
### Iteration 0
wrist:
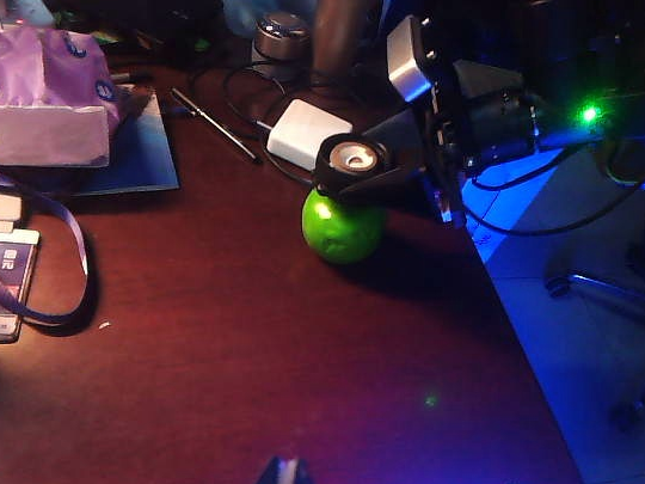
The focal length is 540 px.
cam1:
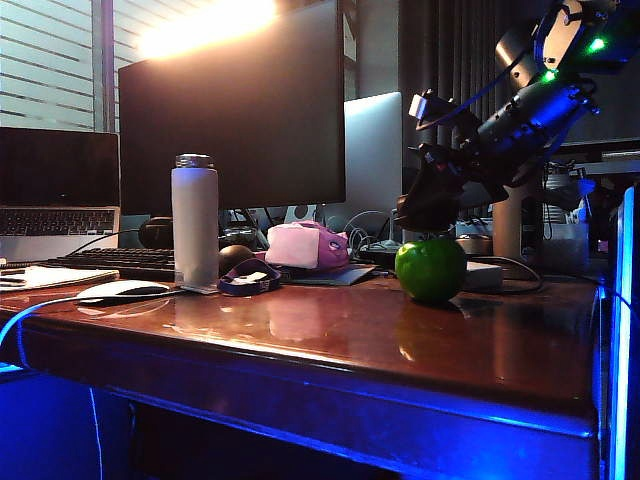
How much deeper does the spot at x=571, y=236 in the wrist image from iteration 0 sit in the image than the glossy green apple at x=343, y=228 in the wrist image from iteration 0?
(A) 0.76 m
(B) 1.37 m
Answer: B

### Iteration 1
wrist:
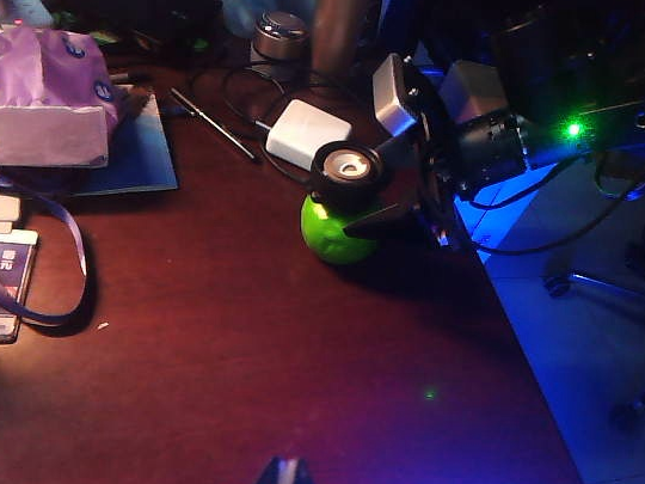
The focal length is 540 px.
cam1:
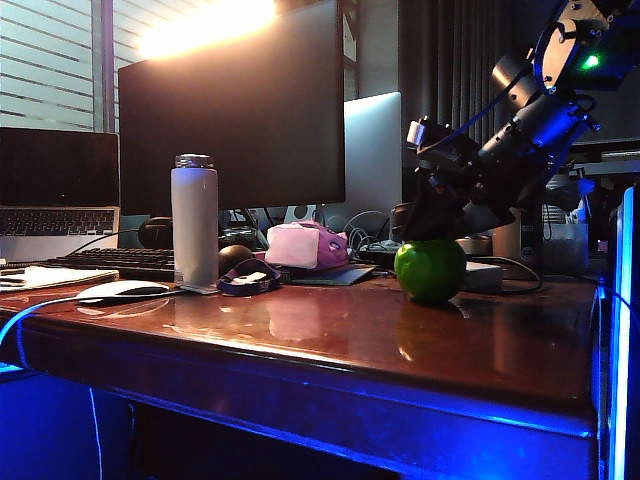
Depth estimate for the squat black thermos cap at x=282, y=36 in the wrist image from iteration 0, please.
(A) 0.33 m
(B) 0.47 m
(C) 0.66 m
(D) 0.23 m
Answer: C
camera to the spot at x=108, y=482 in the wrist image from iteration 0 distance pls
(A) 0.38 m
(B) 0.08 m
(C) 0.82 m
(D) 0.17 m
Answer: A
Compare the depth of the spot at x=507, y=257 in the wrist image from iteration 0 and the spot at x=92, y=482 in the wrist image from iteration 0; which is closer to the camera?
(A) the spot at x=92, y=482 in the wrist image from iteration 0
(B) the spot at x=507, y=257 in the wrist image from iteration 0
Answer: A
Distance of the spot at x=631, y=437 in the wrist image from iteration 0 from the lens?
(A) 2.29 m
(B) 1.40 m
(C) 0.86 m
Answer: B
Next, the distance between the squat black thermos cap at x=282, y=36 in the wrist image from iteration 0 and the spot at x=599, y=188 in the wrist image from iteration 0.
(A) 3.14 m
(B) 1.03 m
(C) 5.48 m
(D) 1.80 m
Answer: D
